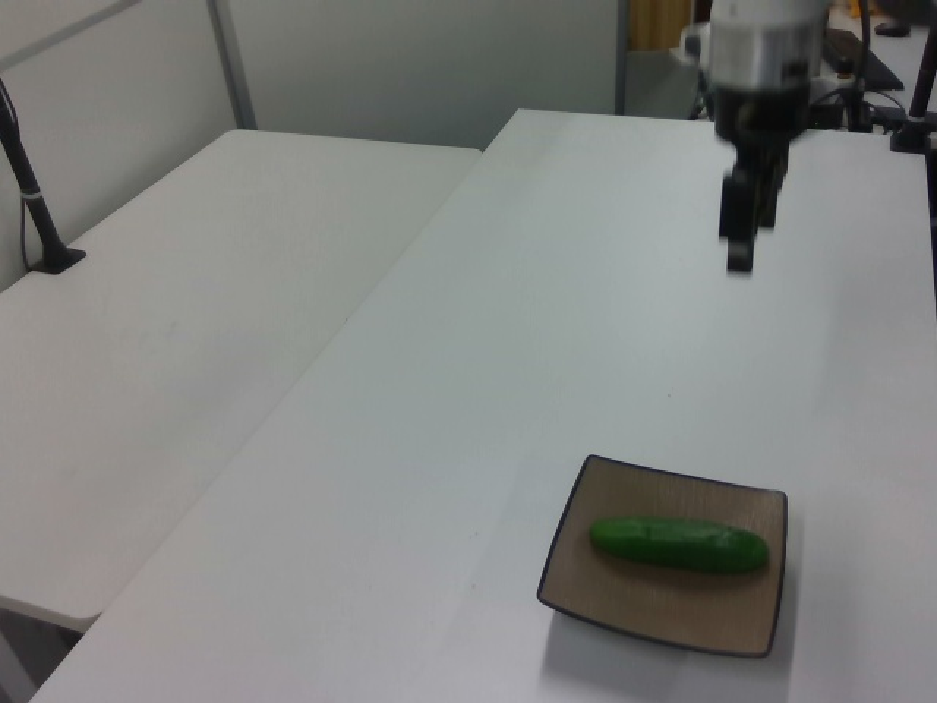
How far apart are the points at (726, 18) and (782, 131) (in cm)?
10.4
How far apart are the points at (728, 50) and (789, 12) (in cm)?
5.2
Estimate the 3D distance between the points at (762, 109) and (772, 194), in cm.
13.9
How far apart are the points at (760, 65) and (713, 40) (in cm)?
4.7
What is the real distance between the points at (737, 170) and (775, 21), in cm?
12.6
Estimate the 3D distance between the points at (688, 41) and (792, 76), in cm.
11.4
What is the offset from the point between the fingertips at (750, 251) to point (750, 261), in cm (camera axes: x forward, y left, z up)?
-4.8, 1.5, -1.4
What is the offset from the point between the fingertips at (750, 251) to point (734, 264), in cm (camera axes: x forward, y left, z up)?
-4.7, 2.9, -1.7
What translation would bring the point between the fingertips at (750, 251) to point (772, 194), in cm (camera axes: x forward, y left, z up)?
0.6, -2.3, 5.5
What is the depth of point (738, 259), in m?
0.785
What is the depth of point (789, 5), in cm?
67.1
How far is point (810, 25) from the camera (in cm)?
68.3
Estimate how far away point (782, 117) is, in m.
0.727
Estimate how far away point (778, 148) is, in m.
0.741
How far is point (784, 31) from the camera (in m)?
0.680
